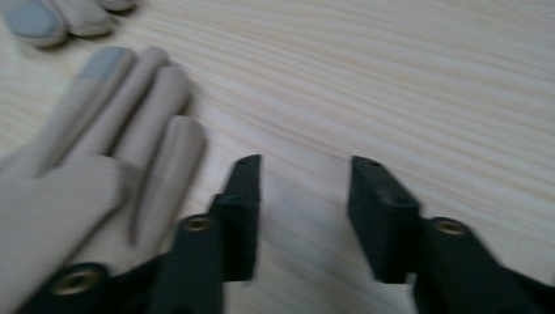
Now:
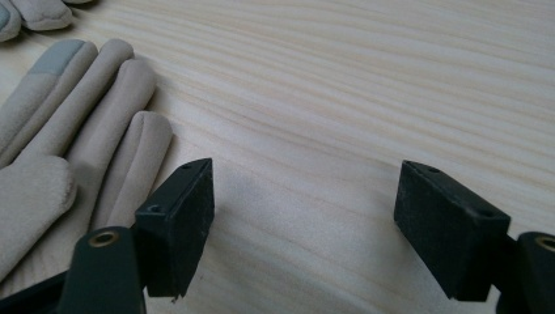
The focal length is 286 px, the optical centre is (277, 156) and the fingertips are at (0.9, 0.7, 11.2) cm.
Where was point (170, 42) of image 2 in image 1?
[202, 50]
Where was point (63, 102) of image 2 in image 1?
[109, 106]
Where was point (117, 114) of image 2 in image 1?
[156, 118]
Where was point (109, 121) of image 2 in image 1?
[149, 124]
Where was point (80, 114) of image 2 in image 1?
[123, 117]
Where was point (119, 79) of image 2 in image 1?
[157, 85]
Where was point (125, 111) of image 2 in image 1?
[162, 116]
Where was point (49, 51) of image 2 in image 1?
[93, 57]
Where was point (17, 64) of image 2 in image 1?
[63, 68]
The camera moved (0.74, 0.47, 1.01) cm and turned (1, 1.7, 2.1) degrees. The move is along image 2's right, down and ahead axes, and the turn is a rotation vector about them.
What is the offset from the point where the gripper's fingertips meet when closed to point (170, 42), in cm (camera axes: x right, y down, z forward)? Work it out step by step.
Match in image 1: (202, 50)
Lens distortion: small
Corrected for the turn = (202, 50) rotated by (-1, -1.7, -2.1) degrees = (190, 58)
Disparity in x = 190 - 170 = 20 px
Pixels from centre = 190 - 277 = -87 px
Depth = (focal length * move right - pixels from centre * move ahead) / disparity = (286 * 0.74 - (-87) * 1.01) / 20 = (211.64 - (-87.87)) / 20 = 299.51 / 20 = 15.0 cm
Right of the camera = (x - centre x) * depth / focal length = (170 - 277) * 15.0 / 286 = -5.6 cm
Down from the camera = (y - centre y) * depth / focal length = (42 - 156) * 15.0 / 286 = -6.0 cm
Offset = (right, down, depth) - fingertips = (-5.6, -6.0, 15.0) - (0.9, 0.7, 11.2) = (-6.5, -6.7, 3.8) cm
Would the fingertips close on that exact spot? no
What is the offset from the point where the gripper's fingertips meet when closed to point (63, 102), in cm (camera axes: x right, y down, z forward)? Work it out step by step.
Match in image 1: (109, 106)
Lens distortion: small
Corrected for the turn = (109, 106) rotated by (-1, -1.7, -2.1) degrees = (96, 117)
Disparity in x = 96 - 63 = 33 px
Pixels from centre = 96 - 277 = -181 px
Depth = (focal length * move right - pixels from centre * move ahead) / disparity = (286 * 0.74 - (-181) * 1.01) / 33 = (211.64 - (-182.81)) / 33 = 394.45 / 33 = 12.0 cm
Right of the camera = (x - centre x) * depth / focal length = (63 - 277) * 12.0 / 286 = -9.0 cm
Down from the camera = (y - centre y) * depth / focal length = (102 - 156) * 12.0 / 286 = -2.3 cm
Offset = (right, down, depth) - fingertips = (-9.0, -2.3, 12.0) - (0.9, 0.7, 11.2) = (-9.9, -3.0, 0.8) cm
Would the fingertips close on that exact spot? no
